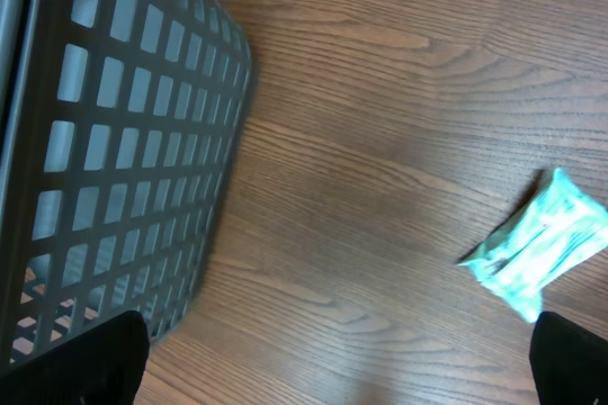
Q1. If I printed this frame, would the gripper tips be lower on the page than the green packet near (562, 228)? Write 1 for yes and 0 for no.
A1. 1.

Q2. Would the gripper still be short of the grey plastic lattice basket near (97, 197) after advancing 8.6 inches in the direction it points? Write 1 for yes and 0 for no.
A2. 0

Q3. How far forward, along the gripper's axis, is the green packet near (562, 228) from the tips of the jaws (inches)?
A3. Estimated 8.1 inches.

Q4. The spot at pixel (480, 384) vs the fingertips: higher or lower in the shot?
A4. The spot at pixel (480, 384) is lower in the shot.

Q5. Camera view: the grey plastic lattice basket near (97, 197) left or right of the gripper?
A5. Left, judging by the image.

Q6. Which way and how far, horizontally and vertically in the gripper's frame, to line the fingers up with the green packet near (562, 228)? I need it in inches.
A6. It's 7.9 inches right and 3.4 inches down.

